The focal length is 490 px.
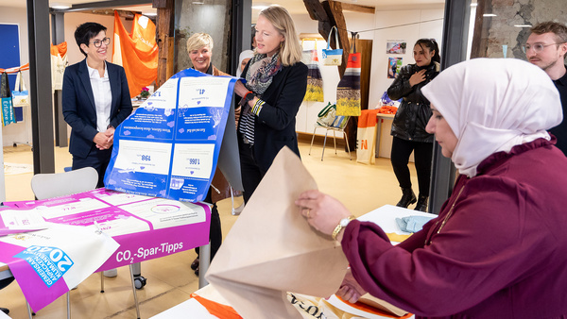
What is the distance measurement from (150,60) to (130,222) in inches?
276

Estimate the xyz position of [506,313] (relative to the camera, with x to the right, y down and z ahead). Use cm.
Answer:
(44, 31, 97)

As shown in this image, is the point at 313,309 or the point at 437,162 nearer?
the point at 313,309

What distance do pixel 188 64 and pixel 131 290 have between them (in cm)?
248

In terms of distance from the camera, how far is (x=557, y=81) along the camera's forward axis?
275 centimetres

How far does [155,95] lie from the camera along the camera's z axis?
91.7 inches

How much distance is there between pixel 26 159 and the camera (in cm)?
645

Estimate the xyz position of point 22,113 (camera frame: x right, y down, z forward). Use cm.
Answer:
(-249, -44, 465)

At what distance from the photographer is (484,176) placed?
37.9 inches

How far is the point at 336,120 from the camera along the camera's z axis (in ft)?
27.4

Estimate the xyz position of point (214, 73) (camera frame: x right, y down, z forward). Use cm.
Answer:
(-44, -56, 314)

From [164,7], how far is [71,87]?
2.06 m

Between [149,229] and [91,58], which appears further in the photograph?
[91,58]

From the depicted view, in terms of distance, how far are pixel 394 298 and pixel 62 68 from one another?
313 inches

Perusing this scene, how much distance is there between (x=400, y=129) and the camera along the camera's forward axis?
4.63 m

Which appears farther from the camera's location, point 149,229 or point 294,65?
point 294,65

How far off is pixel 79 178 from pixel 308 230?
1.60 meters

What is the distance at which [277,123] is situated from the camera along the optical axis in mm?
2666

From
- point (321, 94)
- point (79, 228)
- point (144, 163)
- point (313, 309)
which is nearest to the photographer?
point (313, 309)

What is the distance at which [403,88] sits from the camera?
4.63m

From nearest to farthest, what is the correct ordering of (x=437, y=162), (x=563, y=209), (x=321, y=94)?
1. (x=563, y=209)
2. (x=437, y=162)
3. (x=321, y=94)

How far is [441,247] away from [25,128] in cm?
402

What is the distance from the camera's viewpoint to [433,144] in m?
4.33
